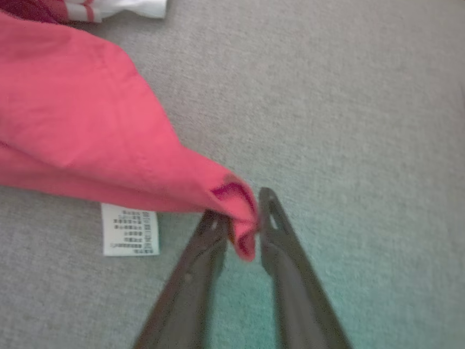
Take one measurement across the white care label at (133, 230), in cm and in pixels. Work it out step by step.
Real size: about 2.6 cm
Edges: (102, 230), (158, 230)
Size in the image = 158 - 102 = 56 px
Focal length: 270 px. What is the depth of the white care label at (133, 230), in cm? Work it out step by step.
Distance from the camera = focal length * real size / size in the image = 270 * 2.6 / 56 = 12.5 cm
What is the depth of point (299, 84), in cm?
17.1
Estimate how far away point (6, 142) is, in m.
0.11
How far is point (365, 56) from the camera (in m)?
0.19
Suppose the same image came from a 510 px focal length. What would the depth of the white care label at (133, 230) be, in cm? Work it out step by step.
Distance from the camera = focal length * real size / size in the image = 510 * 2.6 / 56 = 23.7 cm
